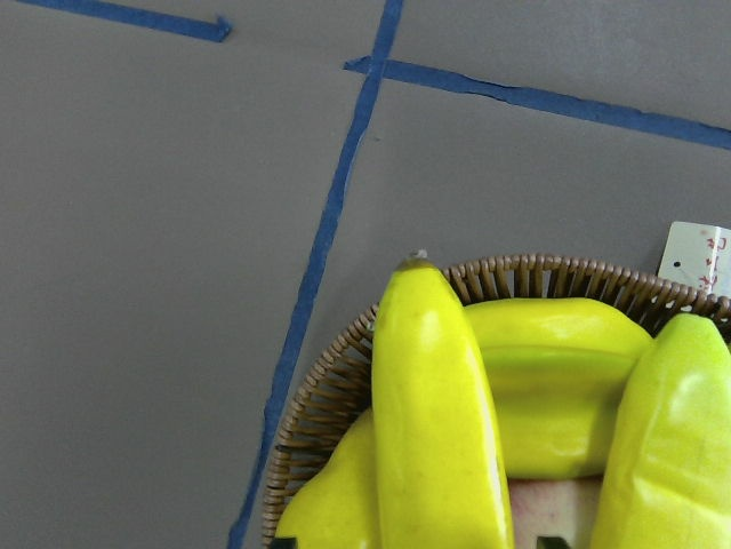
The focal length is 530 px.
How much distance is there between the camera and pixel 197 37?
0.303 metres

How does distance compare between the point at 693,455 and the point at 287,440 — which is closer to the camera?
the point at 693,455

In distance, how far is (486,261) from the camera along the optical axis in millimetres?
221

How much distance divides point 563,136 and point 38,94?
30.5 cm

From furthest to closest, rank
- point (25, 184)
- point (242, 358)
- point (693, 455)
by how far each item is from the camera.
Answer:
point (25, 184) > point (242, 358) > point (693, 455)

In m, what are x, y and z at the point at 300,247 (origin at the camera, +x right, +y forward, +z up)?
(-0.035, 0.284, 0.013)

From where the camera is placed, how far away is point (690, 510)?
14.8 centimetres

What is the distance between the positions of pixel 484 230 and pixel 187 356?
0.174 metres

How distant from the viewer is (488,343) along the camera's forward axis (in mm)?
196

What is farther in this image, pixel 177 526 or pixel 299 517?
pixel 177 526

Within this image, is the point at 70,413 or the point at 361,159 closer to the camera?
the point at 361,159

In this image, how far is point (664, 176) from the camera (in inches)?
9.98

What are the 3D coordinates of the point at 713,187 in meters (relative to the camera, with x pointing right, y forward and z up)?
(0.164, 0.249, 0.041)

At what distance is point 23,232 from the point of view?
0.315 metres

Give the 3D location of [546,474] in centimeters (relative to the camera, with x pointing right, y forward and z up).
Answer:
(6.4, 18.9, -7.2)

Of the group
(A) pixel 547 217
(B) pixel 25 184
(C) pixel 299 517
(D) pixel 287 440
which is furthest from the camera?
(B) pixel 25 184

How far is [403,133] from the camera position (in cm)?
27.7

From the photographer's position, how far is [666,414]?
0.156 metres

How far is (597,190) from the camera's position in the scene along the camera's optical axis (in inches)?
10.17

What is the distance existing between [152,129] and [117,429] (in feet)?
0.562

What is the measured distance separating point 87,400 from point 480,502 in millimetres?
240

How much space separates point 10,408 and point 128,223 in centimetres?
13.1

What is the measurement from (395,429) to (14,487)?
0.266m
